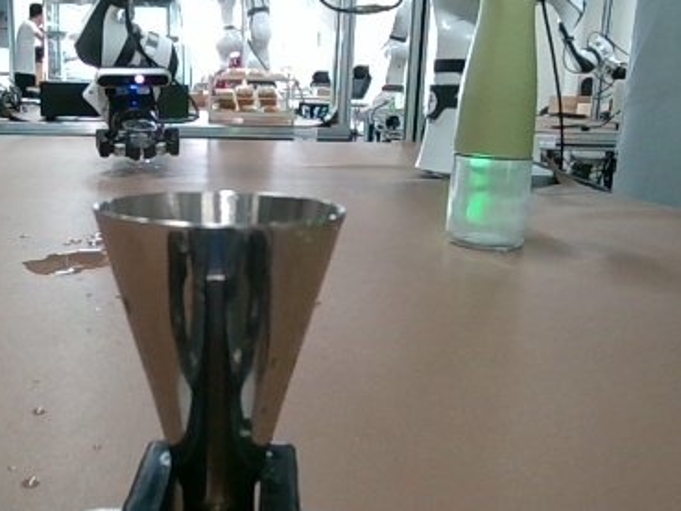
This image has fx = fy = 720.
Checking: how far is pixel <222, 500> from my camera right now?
about 5.3 inches
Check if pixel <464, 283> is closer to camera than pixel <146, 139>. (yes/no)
yes
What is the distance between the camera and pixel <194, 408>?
about 4.9 inches
